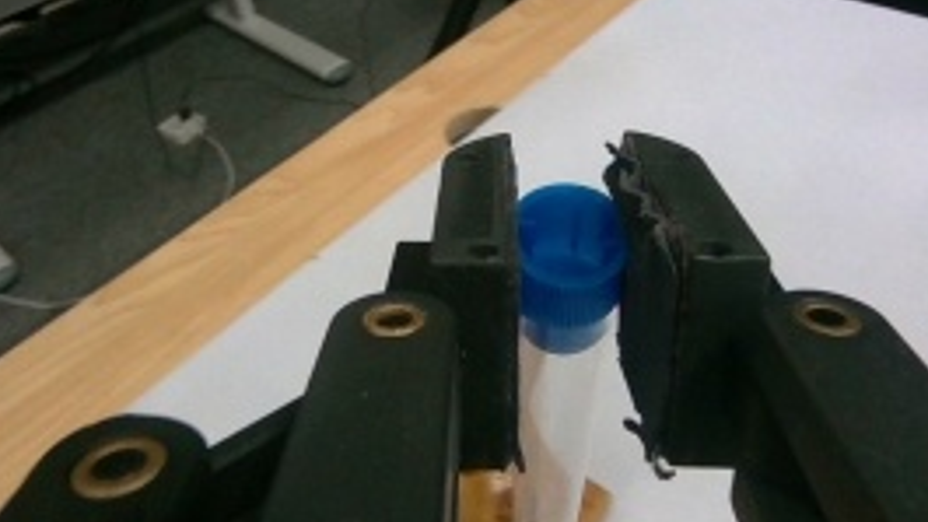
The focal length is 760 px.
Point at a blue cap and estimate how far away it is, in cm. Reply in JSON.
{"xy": [572, 250], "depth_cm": 8.9}
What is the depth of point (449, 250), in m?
0.08
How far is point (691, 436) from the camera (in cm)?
7.9
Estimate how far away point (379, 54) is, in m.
1.70
